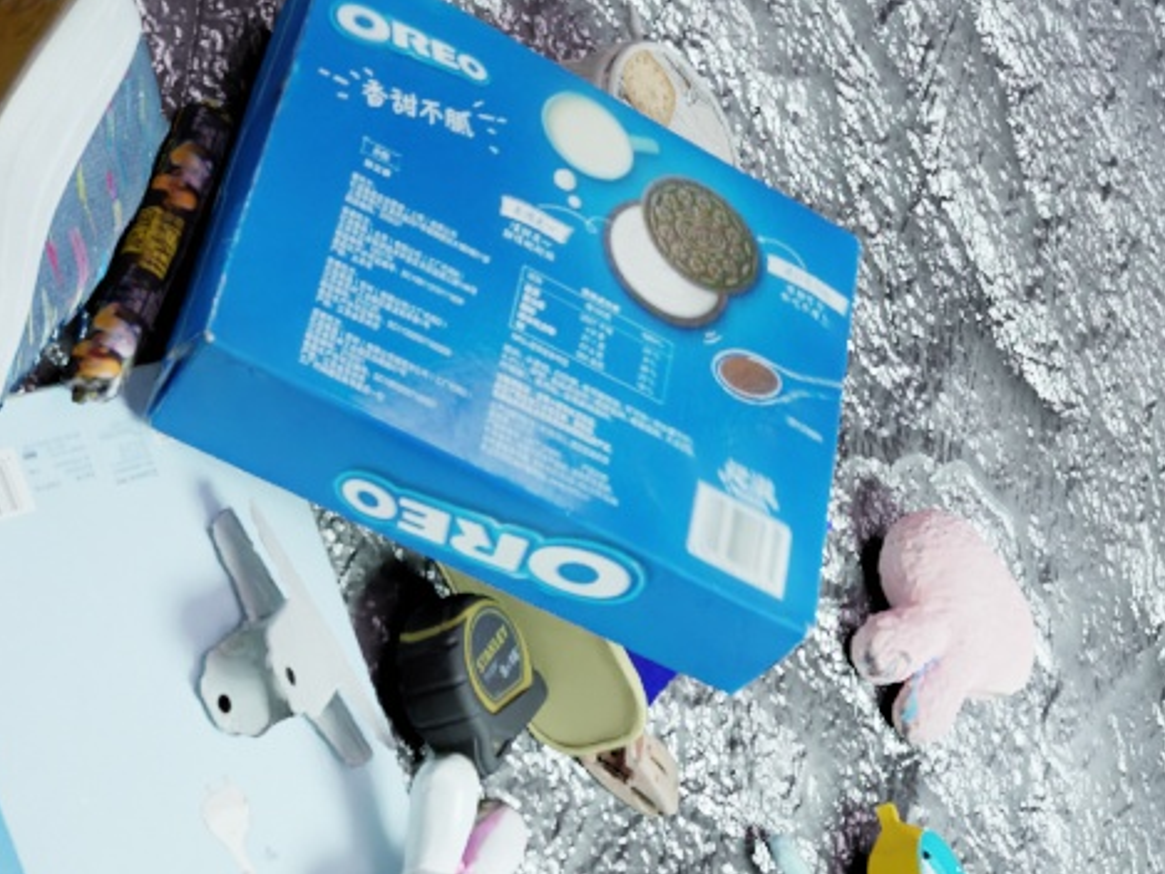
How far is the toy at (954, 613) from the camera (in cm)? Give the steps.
Opposite edges: (896, 518), (1006, 696)
Actual size ≈ 10.0 cm
Size in the image = √((1006 − 896)² + (696 − 518)²) = 209 px
Focal length ≈ 2280 px
Distance from the camera = focal length × actual size ÷ size in the image = 2280 × 10.0 ÷ 209 = 109.1 cm
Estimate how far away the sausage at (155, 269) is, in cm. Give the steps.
Opposite edges: (217, 105), (82, 402)
Actual size ≈ 10.8 cm
Size in the image = √((217 − 82)² + (402 − 105)²) = 326 px
Distance from the camera = focal length × actual size ÷ size in the image = 2280 × 10.8 ÷ 326 = 75.5 cm
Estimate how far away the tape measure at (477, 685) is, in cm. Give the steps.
Opposite edges: (483, 596), (483, 777)
Actual size ≈ 6.6 cm
Size in the image = 777 − 596 = 181 px
Distance from the camera = focal length × actual size ÷ size in the image = 2280 × 6.6 ÷ 181 = 83.1 cm
